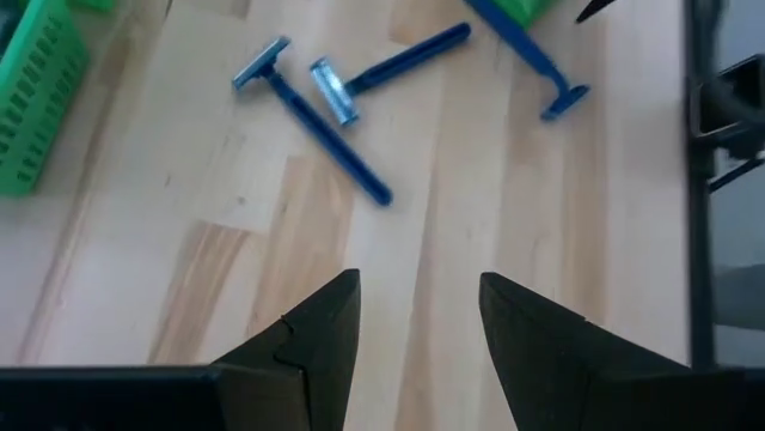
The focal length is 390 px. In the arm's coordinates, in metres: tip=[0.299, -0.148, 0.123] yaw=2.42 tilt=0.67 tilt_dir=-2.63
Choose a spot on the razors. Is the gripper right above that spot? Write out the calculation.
Razors: at (313, 120)
Spot straight below the gripper: (354, 306)
Gap right in the image ≈ -0.028 m
Gap up in the image ≈ 0.105 m
Image right, in the arm's axes = (cos(yaw), sin(yaw)) = (cos(2.42), sin(2.42)) = (-0.751, 0.661)
Image up, in the arm's axes = (-sin(yaw), cos(yaw)) = (-0.661, -0.751)
Move = gap right · image right + gap up · image up = -0.028 · (-0.751, 0.661) + 0.105 · (-0.661, -0.751) = (-0.048, -0.097) m
Goal = tip + move = (0.299, -0.148) + (-0.048, -0.097) = (0.251, -0.245) m
Length of the move = √((-0.048)² + (-0.097)²) = 0.108 m
Lined up (within 0.02 m)? 0.108 ≥ 0.02, so no
